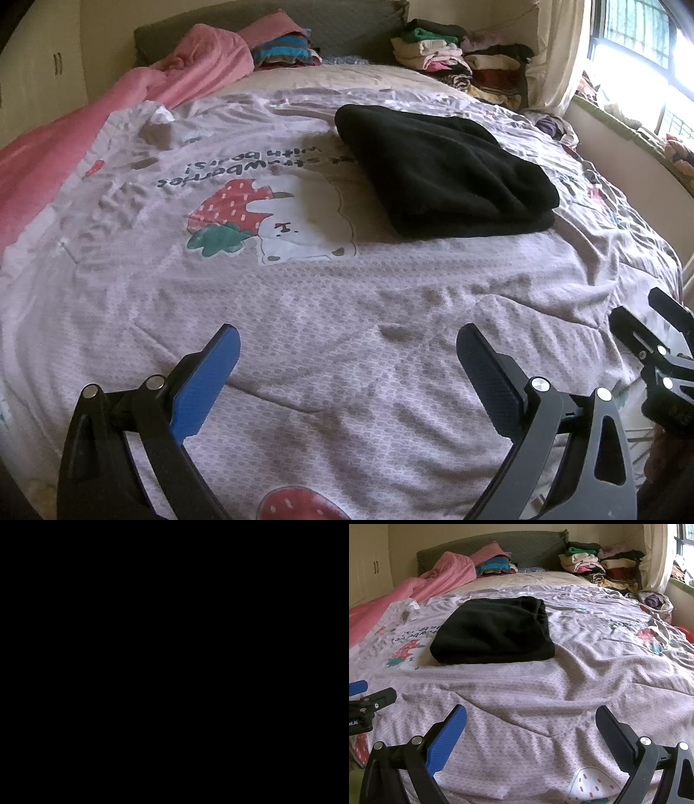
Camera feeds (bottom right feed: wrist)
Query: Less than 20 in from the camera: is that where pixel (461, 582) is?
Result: nope
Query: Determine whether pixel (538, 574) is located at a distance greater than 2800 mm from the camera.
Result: nope
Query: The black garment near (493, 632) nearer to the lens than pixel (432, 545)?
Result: yep
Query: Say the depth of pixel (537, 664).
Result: about 23.2 cm
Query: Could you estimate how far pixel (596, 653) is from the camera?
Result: about 23.0 cm
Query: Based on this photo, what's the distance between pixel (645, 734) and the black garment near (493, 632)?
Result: about 24.9 cm
